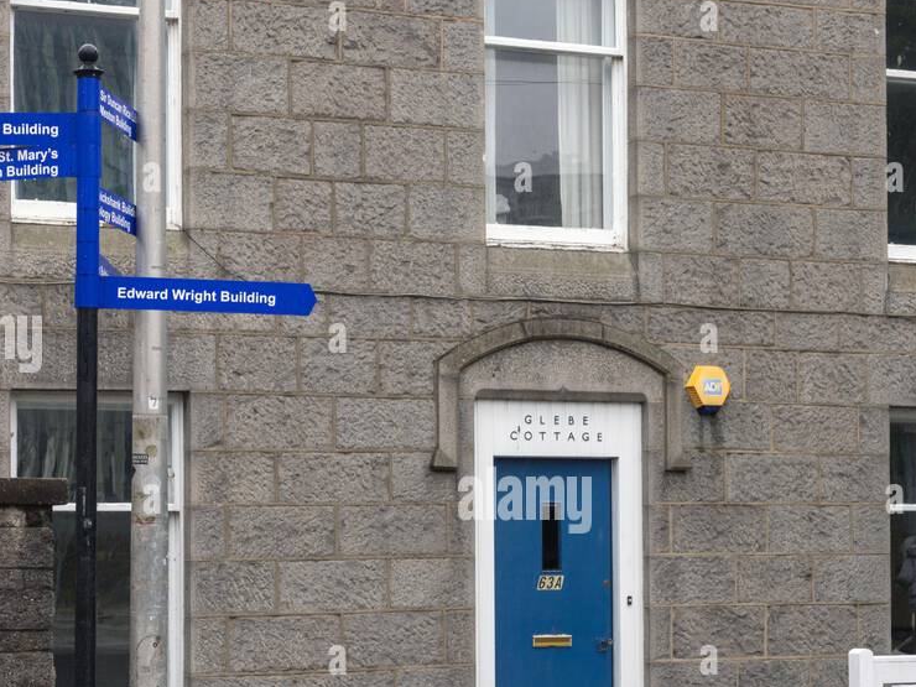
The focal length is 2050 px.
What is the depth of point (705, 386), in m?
13.445
